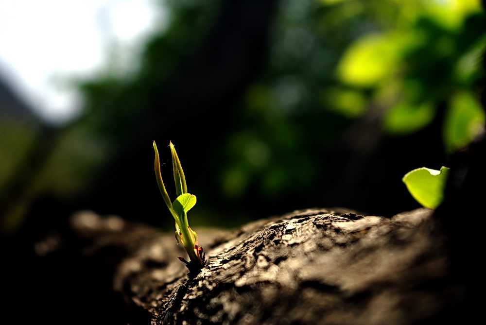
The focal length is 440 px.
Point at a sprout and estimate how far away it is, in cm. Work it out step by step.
Location: (181, 210)
Edge pixels: (154, 142), (196, 269)
Size in the image = sqrt((196 - 154)^2 + (269 - 142)^2) = 134 px
True size: about 5.4 cm
Depth = focal length * true size / size in the image = 440 * 5.4 / 134 = 17.7 cm
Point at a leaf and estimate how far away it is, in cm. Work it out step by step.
Location: (427, 185)
Edge pixels: (403, 176), (443, 192)
Size in the image = sqrt((443 - 403)^2 + (192 - 176)^2) = 43 px
True size: about 1.8 cm
Depth = focal length * true size / size in the image = 440 * 1.8 / 43 = 18.4 cm
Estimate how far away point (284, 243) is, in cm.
17.3
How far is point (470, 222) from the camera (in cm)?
13.8
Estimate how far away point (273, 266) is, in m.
0.17
